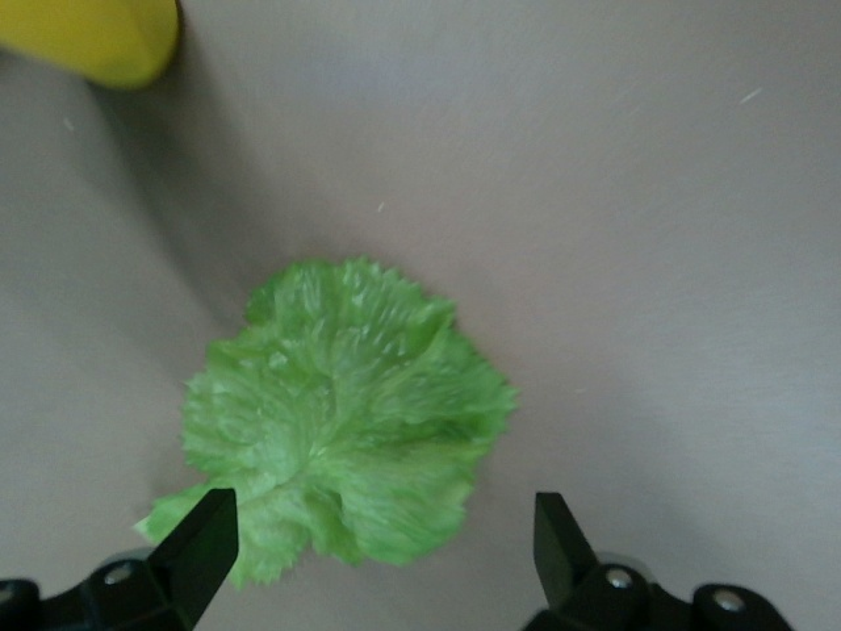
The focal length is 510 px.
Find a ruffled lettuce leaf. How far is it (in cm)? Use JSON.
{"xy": [348, 414], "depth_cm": 19.5}
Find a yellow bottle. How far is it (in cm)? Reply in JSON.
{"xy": [118, 42], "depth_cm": 16.1}
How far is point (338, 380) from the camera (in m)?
0.194
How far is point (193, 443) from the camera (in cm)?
18.8
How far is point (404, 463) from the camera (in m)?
0.193
